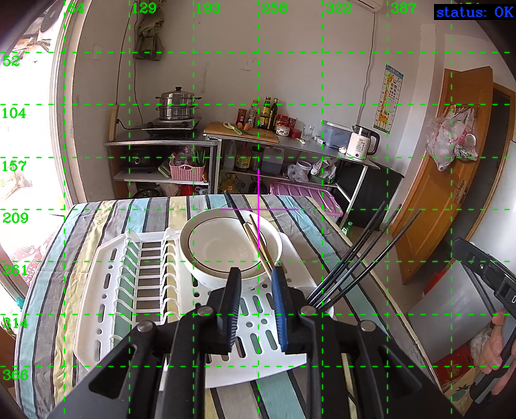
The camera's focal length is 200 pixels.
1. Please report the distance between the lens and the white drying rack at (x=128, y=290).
0.255 m
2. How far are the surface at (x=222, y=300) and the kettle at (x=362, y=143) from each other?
1.350 m
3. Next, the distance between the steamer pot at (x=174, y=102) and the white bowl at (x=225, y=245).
1.098 m
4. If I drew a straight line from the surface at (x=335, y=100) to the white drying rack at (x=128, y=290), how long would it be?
1.735 m
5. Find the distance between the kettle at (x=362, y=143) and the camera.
1.090 m
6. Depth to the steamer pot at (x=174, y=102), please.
0.975 m
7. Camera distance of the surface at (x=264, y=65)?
1.129 m
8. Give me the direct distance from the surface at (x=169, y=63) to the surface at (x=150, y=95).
0.288 m
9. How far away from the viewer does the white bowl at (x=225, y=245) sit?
0.316 m
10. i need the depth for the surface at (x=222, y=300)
0.087 m
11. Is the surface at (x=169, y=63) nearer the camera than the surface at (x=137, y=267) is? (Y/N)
N
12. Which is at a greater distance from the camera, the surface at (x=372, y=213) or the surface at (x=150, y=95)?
the surface at (x=372, y=213)
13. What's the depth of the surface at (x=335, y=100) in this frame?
1.299 m
